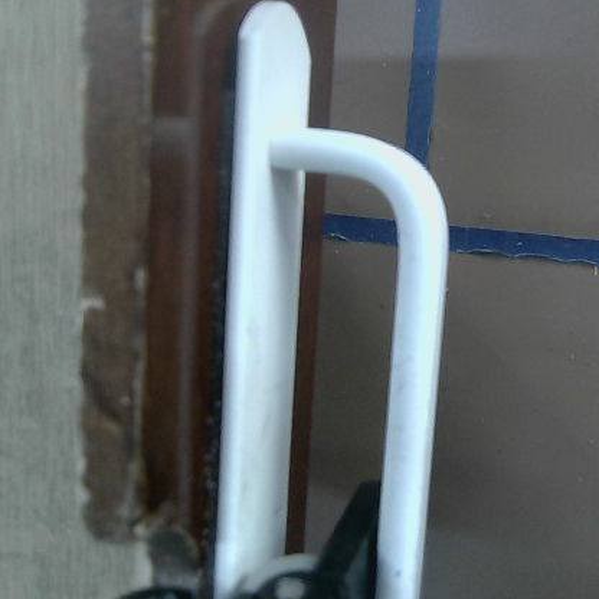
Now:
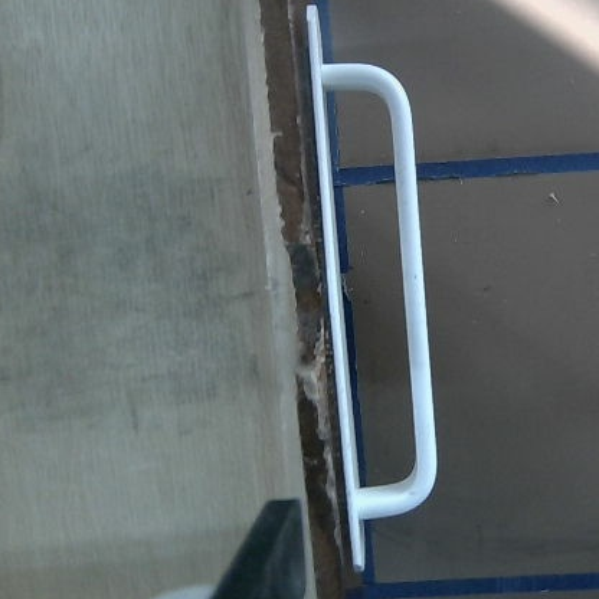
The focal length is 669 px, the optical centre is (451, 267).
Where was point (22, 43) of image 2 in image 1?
out of view
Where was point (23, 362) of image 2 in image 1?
out of view
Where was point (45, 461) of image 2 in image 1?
out of view
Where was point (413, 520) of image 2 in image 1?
out of view
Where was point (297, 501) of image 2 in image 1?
on the gripper
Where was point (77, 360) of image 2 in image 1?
out of view
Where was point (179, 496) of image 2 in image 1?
out of view
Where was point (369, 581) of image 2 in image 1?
out of view
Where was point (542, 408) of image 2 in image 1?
out of view
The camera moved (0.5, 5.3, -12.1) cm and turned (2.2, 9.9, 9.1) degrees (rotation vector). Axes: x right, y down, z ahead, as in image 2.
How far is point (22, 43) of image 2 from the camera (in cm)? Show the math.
In image 1: out of view, so can't triangulate
Estimated depth ≈ 25.5 cm
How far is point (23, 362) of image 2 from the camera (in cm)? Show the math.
In image 1: out of view, so can't triangulate
Estimated depth ≈ 26.4 cm
